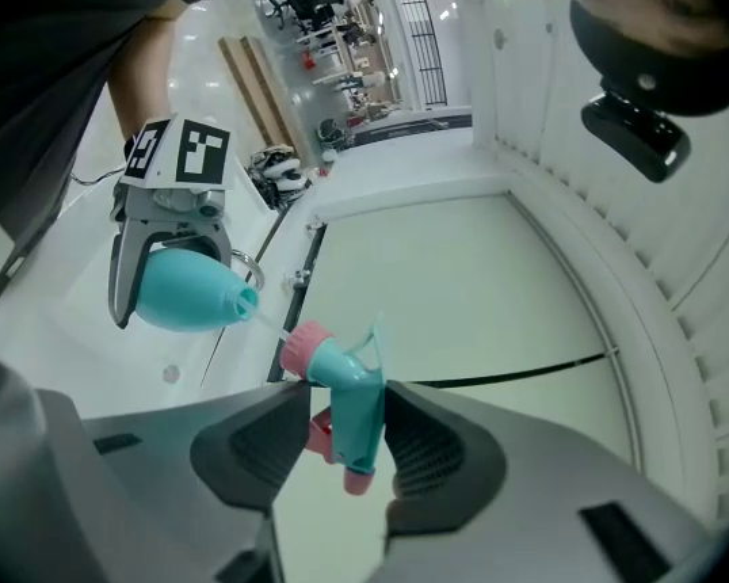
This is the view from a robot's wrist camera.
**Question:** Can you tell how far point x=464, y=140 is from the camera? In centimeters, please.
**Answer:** About 257.8 cm from the camera.

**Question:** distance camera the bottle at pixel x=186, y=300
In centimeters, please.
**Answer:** That's 11.5 cm.

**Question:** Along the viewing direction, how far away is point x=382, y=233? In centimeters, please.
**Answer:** Maybe 184.9 cm.

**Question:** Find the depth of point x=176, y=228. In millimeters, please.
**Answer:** The camera is 134 mm from point x=176, y=228.

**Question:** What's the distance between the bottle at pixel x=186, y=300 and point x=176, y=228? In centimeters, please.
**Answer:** The distance is about 7.7 cm.

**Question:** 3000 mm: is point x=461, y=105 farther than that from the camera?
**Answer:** yes

